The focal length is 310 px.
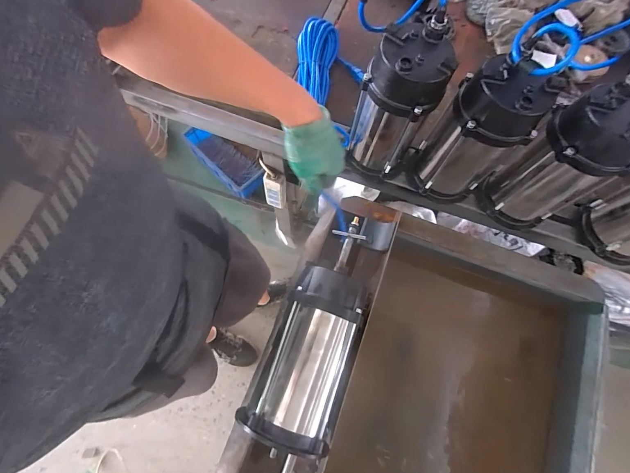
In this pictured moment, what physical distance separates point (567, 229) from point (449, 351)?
371 mm

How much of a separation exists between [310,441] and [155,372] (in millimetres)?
219

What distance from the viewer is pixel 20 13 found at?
0.172 m

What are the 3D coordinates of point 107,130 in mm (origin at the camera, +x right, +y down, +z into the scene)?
(-149, -76, 224)

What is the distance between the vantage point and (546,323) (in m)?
0.715

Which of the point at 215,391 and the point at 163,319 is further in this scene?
the point at 215,391

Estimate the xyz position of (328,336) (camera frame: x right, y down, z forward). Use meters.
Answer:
(0.019, 0.143, 0.449)

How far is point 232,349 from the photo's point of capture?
47.40 inches

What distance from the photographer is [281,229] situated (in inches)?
50.26

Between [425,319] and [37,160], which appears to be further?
[425,319]

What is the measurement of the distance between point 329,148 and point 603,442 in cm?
156.7

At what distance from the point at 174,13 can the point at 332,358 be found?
1.543 ft

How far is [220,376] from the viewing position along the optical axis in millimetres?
1229

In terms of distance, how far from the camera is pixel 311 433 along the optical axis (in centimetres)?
42.4

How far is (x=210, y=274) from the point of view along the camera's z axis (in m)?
0.462

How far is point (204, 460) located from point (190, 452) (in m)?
0.059

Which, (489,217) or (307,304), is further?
(489,217)

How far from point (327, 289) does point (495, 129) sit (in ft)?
1.125

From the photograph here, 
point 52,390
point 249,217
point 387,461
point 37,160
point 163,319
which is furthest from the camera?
point 249,217

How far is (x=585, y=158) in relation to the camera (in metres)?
0.445

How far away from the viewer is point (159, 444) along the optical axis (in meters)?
1.151

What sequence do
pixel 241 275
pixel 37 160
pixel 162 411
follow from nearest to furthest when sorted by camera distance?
1. pixel 37 160
2. pixel 241 275
3. pixel 162 411

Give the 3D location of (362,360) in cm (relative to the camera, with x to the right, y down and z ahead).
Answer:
(12.3, 32.0, 80.3)
